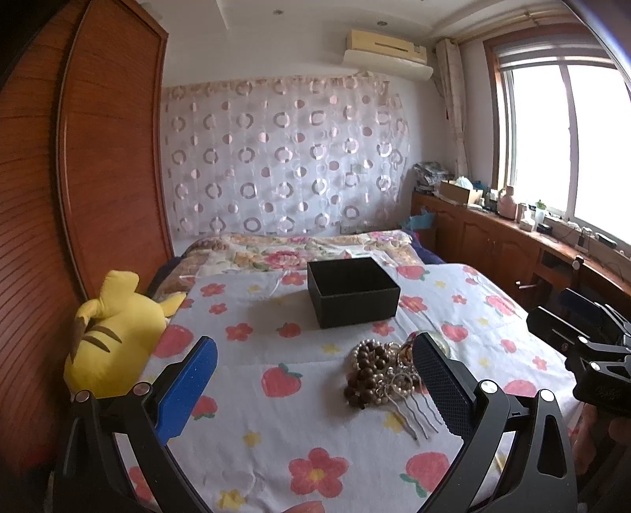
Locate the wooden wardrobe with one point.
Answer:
(79, 178)

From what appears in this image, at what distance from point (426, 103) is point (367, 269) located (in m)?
2.41

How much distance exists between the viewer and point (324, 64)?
5.292 feet

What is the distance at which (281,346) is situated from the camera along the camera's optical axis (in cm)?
32.5

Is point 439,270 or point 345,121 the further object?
point 345,121

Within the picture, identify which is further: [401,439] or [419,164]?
[419,164]

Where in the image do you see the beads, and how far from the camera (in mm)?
[365,369], 252 mm

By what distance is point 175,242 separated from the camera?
207.9 cm

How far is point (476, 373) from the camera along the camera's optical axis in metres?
0.25

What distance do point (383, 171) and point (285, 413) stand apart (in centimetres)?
225.5

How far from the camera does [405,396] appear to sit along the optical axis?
0.784 ft

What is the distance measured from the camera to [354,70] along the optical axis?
1668mm

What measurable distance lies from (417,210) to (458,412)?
241.4 centimetres

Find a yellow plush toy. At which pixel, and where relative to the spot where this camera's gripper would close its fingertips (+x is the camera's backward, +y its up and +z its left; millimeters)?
[114,332], offset (-310, -125, 503)

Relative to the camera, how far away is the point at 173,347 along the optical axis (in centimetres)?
30.7

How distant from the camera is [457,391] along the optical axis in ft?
0.21

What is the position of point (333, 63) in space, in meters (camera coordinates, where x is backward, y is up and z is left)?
(-1.614, 1.853, -0.167)

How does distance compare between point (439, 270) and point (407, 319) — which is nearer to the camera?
point (407, 319)

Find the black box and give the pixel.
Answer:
(353, 294)

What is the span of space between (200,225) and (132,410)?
230.1 cm

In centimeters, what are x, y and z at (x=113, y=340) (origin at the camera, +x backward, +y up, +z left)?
(-41.4, -17.4, 48.4)
